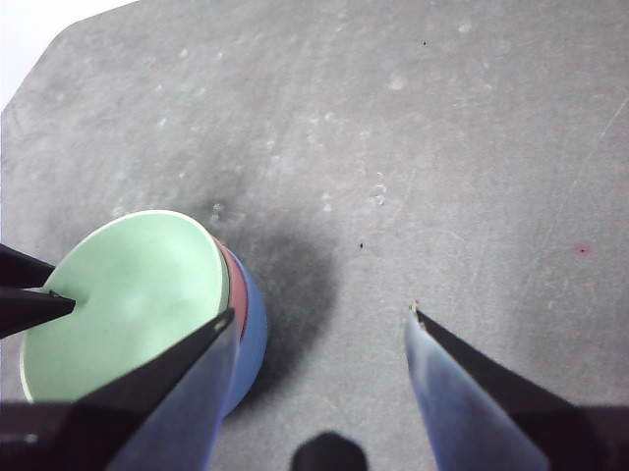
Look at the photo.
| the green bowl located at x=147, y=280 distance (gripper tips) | 26.9 centimeters |
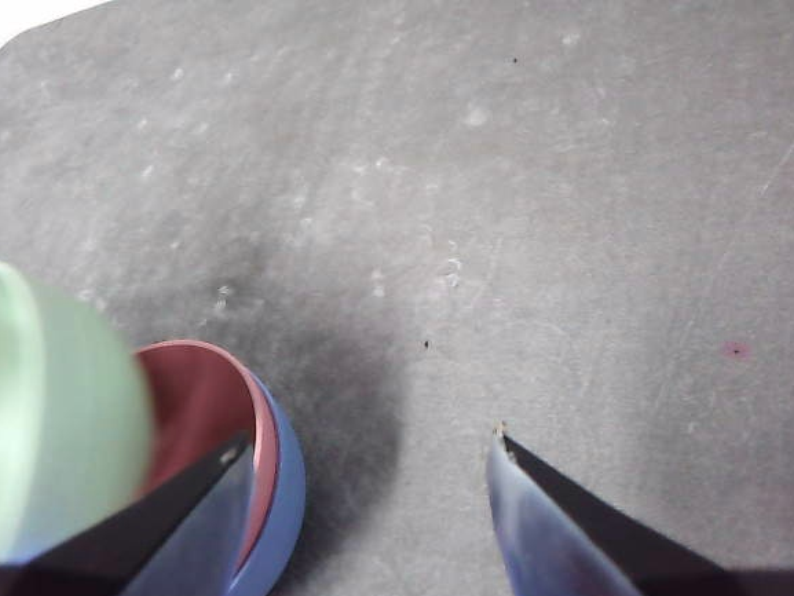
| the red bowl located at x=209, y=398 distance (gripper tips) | 24.3 centimeters |
